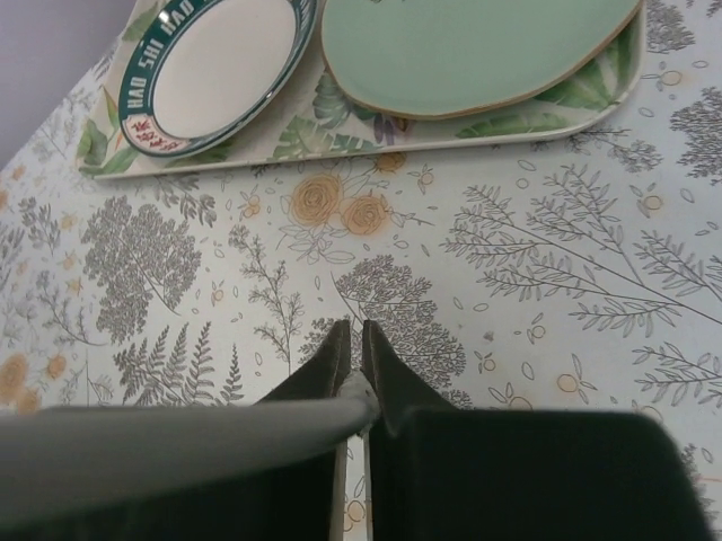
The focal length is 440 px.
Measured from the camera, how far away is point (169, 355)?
303mm

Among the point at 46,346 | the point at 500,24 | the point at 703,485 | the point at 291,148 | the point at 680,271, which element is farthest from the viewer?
the point at 46,346

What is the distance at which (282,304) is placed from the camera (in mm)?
279

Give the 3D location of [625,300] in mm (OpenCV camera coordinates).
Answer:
(122, 12, 203)

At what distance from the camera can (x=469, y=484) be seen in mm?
30

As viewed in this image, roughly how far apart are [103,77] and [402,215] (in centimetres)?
40.8

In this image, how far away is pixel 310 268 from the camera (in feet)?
0.92

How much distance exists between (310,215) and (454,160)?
0.321ft

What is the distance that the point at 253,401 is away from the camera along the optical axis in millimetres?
265

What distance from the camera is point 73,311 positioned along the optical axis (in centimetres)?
36.1

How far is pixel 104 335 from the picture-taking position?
1.104 feet

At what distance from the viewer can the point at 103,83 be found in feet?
1.40

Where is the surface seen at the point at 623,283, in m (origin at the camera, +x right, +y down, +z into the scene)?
(0.123, 0.004, 0.206)

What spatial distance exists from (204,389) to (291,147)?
0.572 feet

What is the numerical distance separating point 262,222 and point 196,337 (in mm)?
90

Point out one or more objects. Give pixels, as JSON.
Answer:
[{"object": "thin grey cord", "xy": [169, 451]}]

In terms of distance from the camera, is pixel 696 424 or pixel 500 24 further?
pixel 500 24

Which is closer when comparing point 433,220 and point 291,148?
point 433,220
